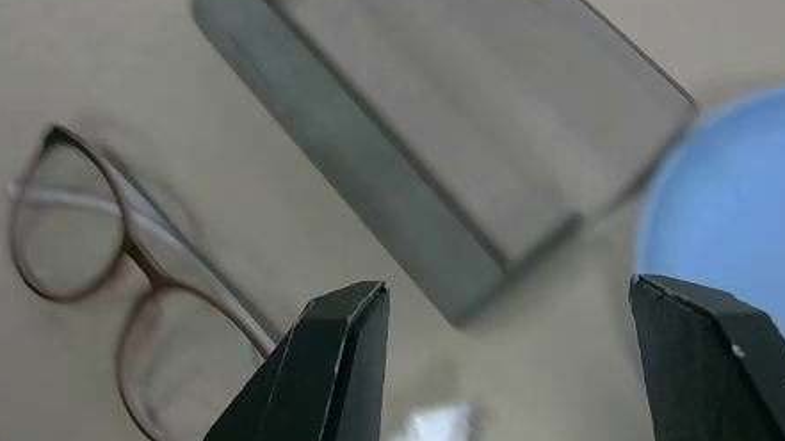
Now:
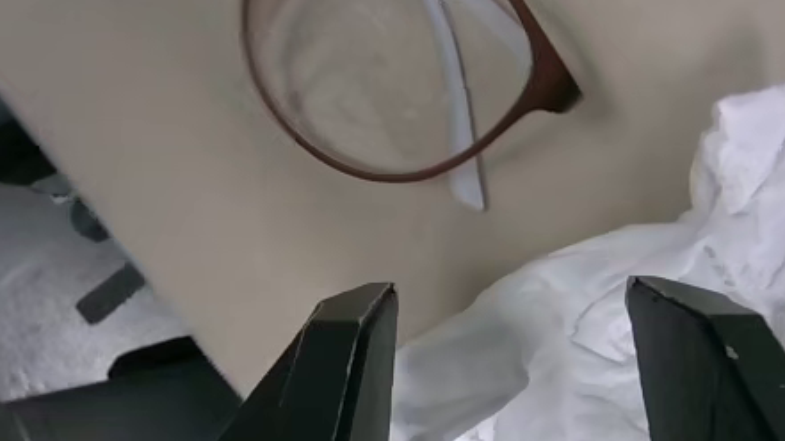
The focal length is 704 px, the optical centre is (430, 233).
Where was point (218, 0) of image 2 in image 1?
[110, 342]
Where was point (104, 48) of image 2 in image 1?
[30, 371]
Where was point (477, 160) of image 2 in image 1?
out of view
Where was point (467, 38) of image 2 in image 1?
hidden
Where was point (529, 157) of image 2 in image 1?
out of view
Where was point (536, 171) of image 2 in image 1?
out of view
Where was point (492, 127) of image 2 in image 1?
hidden
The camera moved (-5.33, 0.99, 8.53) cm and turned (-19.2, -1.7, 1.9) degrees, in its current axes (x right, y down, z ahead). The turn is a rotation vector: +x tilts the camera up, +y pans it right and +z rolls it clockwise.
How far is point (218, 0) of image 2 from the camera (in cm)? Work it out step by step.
Same point in image 1: (110, 342)
Lens distortion: small
Corrected for the turn = (110, 342) rotated by (19.2, 1.7, -1.9) degrees = (134, 114)
Shift in y = 114 - 0 = 114 px
Pixels from centre = 114 - 233 = -119 px
Depth = (focal length · move down - pixels from centre · move ahead) / shift = (704 · 0.99 - (-119) · 8.53) / 114 = (696.96 - (-1015.07)) / 114 = 1712.03 / 114 = 15.0 cm
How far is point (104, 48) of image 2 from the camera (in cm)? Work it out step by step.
Same point in image 1: (30, 371)
Lens distortion: small
Corrected for the turn = (30, 371) rotated by (19.2, 1.7, -1.9) degrees = (62, 145)
Shift in y = 145 - 48 = 97 px
Pixels from centre = 145 - 233 = -88 px
Depth = (focal length · move down - pixels from centre · move ahead) / shift = (704 · 0.99 - (-88) · 8.53) / 97 = (696.96 - (-750.64)) / 97 = 1447.6 / 97 = 14.9 cm
